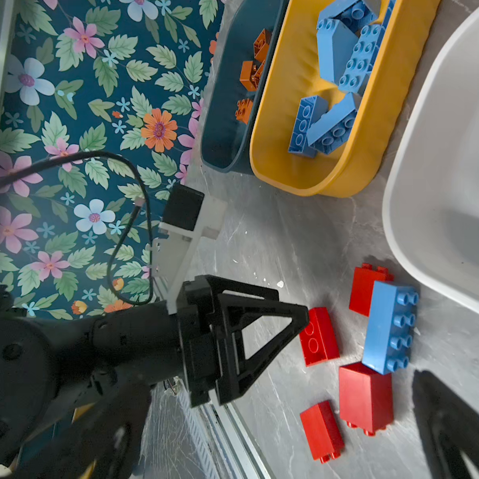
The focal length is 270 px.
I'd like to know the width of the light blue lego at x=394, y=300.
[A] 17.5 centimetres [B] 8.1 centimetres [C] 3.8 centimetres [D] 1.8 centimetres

C

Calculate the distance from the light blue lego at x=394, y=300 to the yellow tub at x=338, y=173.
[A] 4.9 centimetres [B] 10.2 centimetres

B

